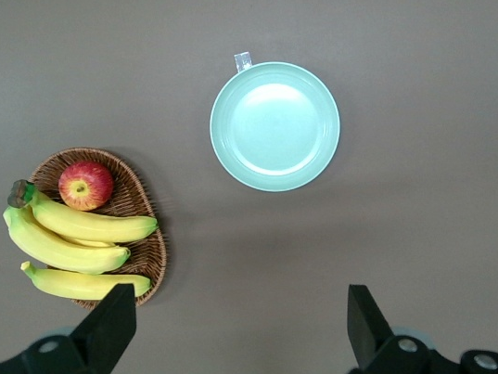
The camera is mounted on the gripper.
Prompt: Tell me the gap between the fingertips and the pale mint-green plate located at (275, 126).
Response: Roughly 16.4 in.

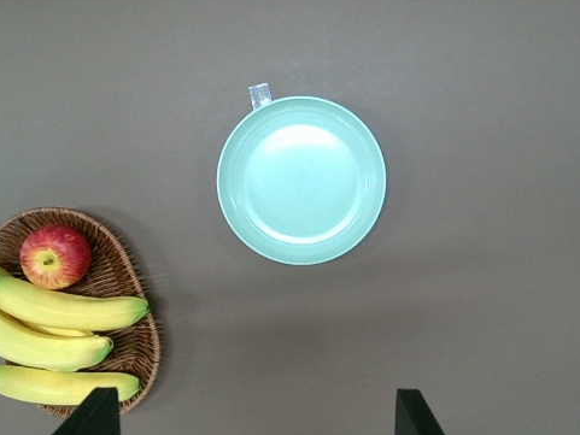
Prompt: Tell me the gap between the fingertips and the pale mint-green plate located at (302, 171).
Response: Roughly 16.5 in.

